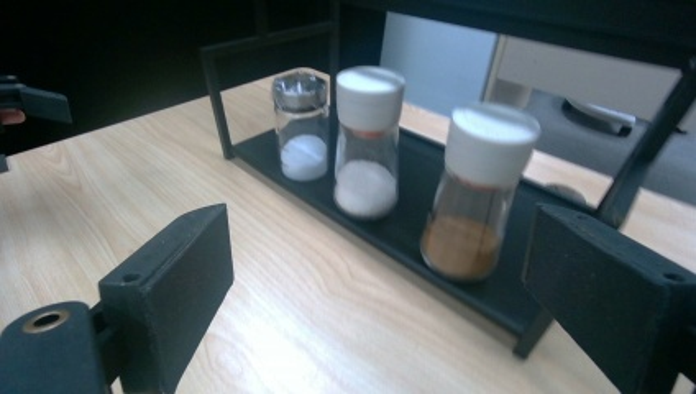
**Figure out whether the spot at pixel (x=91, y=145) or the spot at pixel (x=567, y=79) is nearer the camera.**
spot at pixel (x=91, y=145)

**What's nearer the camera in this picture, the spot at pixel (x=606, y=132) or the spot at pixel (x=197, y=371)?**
spot at pixel (x=197, y=371)

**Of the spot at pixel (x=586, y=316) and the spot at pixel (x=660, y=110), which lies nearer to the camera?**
spot at pixel (x=586, y=316)

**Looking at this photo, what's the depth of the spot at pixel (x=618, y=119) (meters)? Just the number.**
1.936

